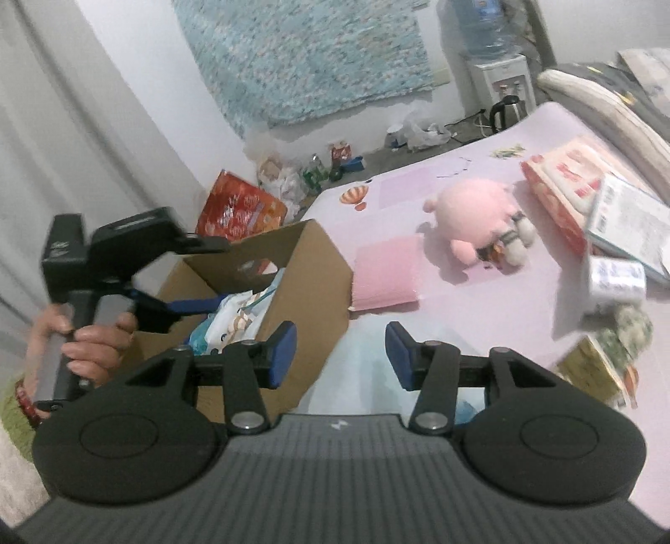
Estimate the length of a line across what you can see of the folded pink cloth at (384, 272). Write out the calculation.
Actual size ~ 8.5 cm
Opposite edges: (353, 273), (420, 272)
Size in the image = sqrt((420 - 353)**2 + (273 - 272)**2) = 67 px
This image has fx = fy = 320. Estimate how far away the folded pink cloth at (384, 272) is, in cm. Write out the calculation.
Distance = focal length * actual size / size in the image = 320 * 8.5 / 67 = 40.6 cm
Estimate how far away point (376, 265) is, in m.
0.401
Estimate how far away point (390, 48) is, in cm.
139.7
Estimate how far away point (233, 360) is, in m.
0.081
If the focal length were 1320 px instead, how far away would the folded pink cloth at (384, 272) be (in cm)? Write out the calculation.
Distance = focal length * actual size / size in the image = 1320 * 8.5 / 67 = 167.5 cm
